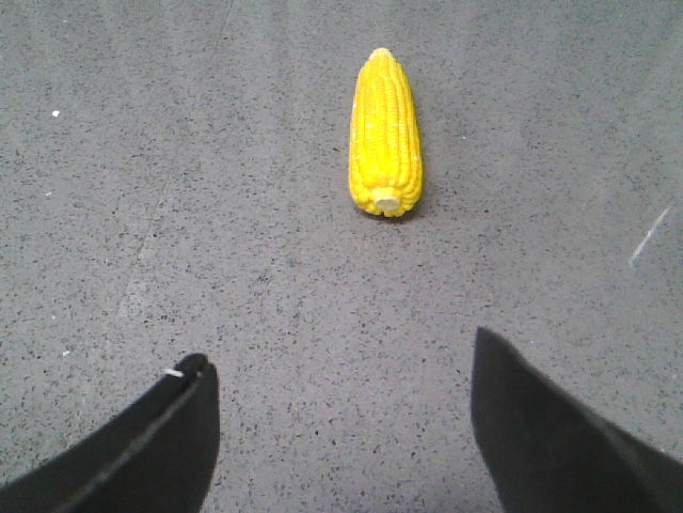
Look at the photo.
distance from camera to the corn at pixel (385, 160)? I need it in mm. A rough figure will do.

350

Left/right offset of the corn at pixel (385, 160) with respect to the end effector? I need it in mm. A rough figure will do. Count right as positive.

27

